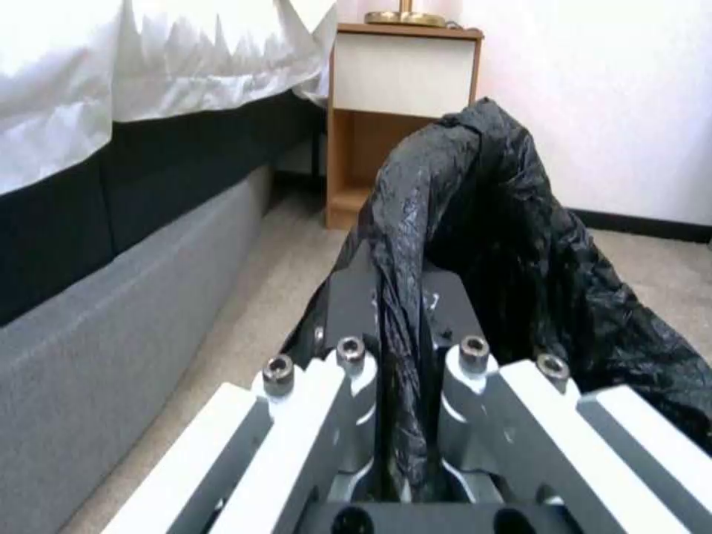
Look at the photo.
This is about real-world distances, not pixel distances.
[request] How far would I have to move to get from the point at (497, 58) to the point at (211, 150) in a straight line?
[reply] 97.9 cm
[request] Using depth, how far is the point at (631, 90) from the point at (587, 90)?
[reply] 12.4 cm
[request] Report the depth value at the point at (681, 131).
[reply] 113.2 cm
[request] How far does the camera sit from the point at (631, 90)?
[reply] 113.0 cm
